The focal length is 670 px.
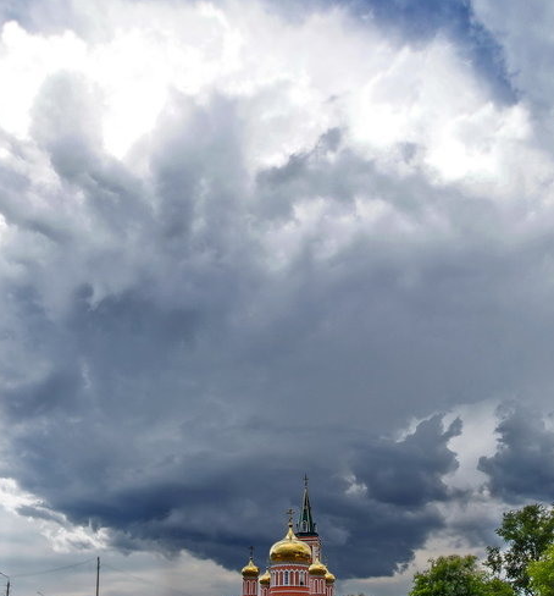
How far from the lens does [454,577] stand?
55519 millimetres

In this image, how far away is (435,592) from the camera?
55362 mm

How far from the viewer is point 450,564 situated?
56225 millimetres

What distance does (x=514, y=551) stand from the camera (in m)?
60.4
